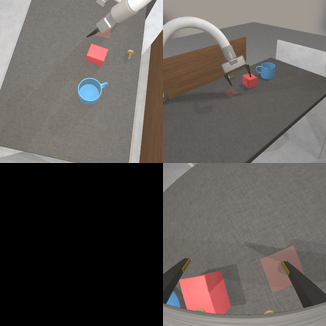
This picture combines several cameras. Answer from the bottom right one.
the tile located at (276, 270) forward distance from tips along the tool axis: 3.9 cm
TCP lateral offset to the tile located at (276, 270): 6.7 cm to the right
